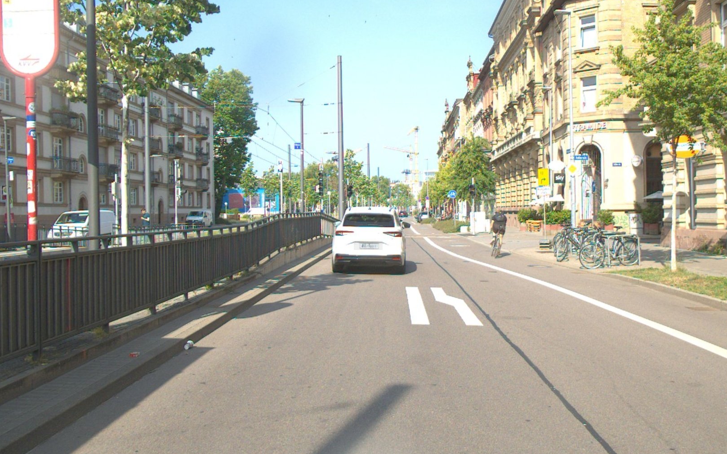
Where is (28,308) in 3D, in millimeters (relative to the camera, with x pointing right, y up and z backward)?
(-2664, -620, -5928)

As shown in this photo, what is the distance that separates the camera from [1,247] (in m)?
26.3

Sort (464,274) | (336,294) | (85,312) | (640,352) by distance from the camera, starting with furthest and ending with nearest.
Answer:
1. (464,274)
2. (336,294)
3. (640,352)
4. (85,312)

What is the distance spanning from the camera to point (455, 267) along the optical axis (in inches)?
795

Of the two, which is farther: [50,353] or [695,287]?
[695,287]

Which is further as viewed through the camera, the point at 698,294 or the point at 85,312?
the point at 698,294

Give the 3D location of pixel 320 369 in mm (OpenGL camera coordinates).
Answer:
(-414, -1329, -7159)

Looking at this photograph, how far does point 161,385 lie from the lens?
644 centimetres

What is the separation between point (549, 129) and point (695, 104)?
30.1m

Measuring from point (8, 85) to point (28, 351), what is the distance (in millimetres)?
48948

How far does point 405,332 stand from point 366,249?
24.6 ft

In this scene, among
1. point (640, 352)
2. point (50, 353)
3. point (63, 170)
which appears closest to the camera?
point (50, 353)

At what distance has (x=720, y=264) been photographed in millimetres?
18441

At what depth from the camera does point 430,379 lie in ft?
21.8

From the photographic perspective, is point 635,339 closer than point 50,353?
No

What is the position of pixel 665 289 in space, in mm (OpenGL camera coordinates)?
(6287, -1240, -14910)

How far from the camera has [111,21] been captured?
10417 millimetres

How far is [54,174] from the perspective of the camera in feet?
179

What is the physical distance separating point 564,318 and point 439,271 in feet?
26.5

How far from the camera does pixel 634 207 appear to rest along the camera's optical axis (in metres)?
40.2

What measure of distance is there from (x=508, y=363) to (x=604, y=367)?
0.96 m

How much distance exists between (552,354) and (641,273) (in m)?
10.5

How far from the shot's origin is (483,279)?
16.7 metres
